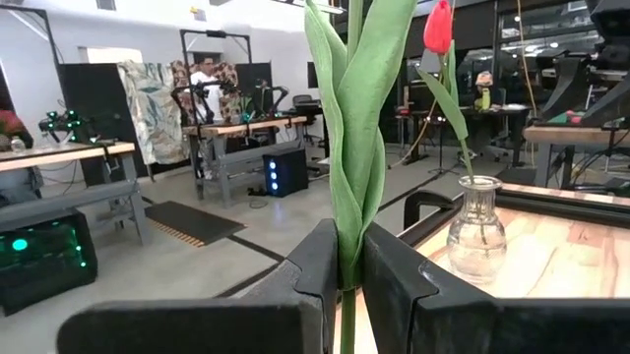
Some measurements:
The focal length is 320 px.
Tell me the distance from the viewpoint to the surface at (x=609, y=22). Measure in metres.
0.339
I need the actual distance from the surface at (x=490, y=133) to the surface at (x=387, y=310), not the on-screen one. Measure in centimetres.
481.7
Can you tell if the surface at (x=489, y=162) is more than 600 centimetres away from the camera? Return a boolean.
false
